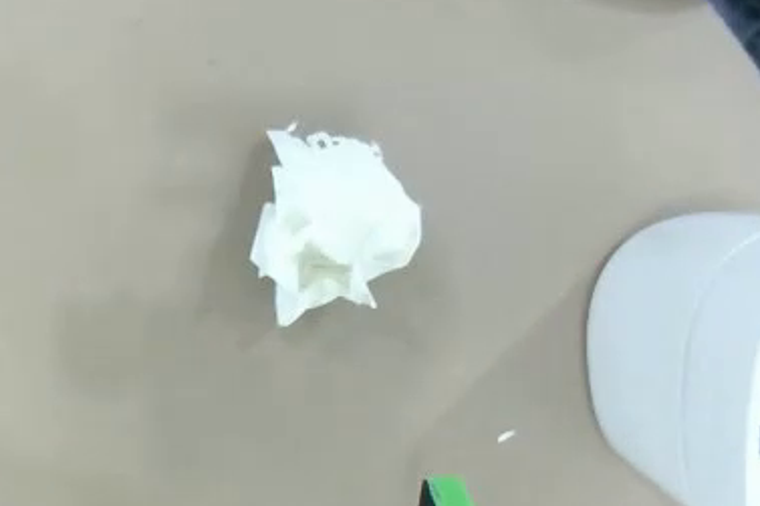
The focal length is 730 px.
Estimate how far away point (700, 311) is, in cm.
24.3
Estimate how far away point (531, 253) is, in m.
0.328
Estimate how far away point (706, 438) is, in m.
0.235
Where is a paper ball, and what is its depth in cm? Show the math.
Pixel: (335, 220)
Endpoints: (328, 303), (351, 138)
Size in the image = √((351 - 328)² + (303 - 138)²) = 167 px
True size ≈ 7.3 cm
Depth = focal length · true size / size in the image = 730 · 7.3 / 167 = 31.9 cm
